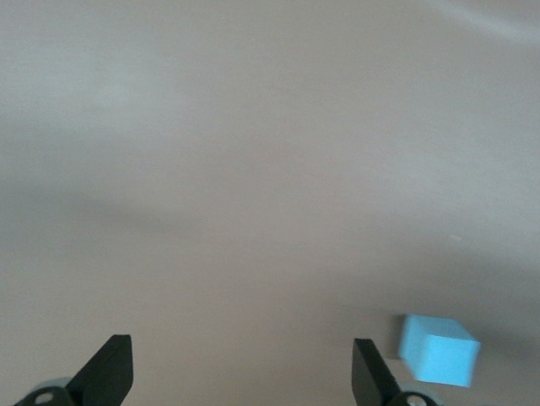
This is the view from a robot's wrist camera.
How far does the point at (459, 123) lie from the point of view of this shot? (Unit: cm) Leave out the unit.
45.7
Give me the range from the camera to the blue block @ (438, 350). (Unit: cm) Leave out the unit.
41.3
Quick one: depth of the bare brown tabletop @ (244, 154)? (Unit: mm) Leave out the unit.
462
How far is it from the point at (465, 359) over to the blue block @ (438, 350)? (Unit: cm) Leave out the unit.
3.2
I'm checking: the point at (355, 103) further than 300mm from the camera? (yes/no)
Yes.
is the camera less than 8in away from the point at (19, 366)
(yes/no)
No.
